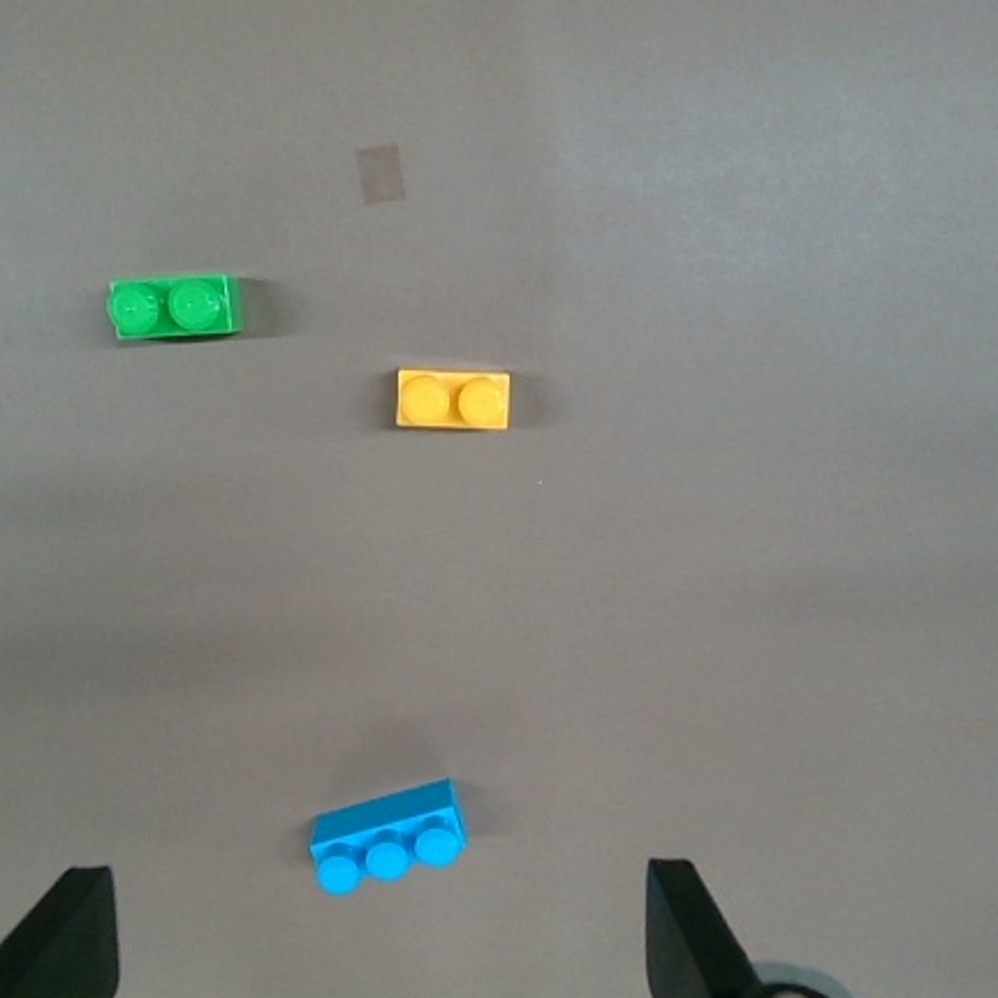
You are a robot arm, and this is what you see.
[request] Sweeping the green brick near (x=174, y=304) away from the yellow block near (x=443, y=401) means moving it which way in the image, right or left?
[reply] left
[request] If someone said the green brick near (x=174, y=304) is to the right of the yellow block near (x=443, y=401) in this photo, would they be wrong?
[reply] yes
